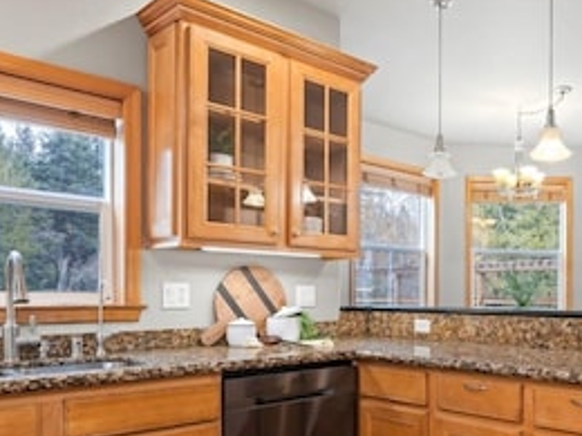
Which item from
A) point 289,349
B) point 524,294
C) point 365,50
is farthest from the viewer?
point 524,294

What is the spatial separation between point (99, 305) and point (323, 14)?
1.94 metres

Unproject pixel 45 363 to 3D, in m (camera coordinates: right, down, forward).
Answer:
(-0.85, 0.55, 2.48)

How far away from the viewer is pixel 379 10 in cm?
349

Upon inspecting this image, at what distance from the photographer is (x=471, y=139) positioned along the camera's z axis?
5937mm

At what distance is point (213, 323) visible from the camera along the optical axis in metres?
2.98

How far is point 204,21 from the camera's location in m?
2.78

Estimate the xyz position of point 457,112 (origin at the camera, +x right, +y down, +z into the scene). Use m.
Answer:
(1.44, -0.90, 5.14)

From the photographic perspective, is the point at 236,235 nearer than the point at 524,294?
Yes

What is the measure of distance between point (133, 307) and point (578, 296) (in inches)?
185

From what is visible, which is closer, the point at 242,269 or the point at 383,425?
the point at 383,425

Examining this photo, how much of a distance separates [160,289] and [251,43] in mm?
1146

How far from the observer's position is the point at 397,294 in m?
5.36

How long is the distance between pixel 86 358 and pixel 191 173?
0.83 meters

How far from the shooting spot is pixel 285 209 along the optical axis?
2.90m

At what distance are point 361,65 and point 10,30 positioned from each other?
4.63 ft

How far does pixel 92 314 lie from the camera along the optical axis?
106 inches

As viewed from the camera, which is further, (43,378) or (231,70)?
(231,70)

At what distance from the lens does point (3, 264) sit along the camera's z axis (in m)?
2.68

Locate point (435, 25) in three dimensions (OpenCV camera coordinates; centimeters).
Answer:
(87, -112, 361)

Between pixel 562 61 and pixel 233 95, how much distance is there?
7.63ft

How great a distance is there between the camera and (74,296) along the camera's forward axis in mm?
2766

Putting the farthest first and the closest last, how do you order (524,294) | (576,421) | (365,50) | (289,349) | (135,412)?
1. (524,294)
2. (365,50)
3. (289,349)
4. (135,412)
5. (576,421)
